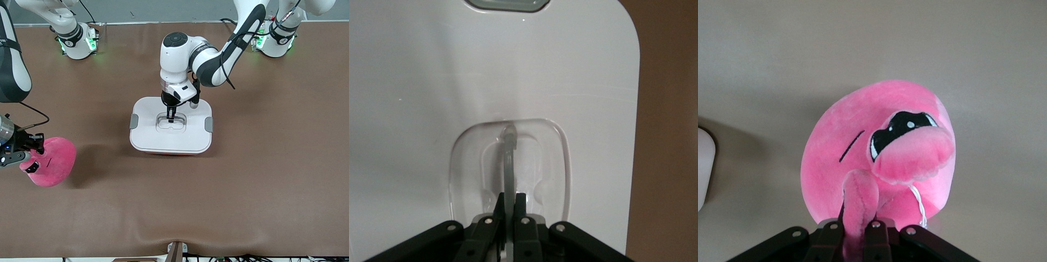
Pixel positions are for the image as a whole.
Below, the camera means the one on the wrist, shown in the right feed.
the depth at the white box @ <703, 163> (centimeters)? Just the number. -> 39.4
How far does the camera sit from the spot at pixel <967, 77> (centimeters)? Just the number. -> 40.0
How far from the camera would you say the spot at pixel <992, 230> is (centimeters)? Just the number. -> 43.5
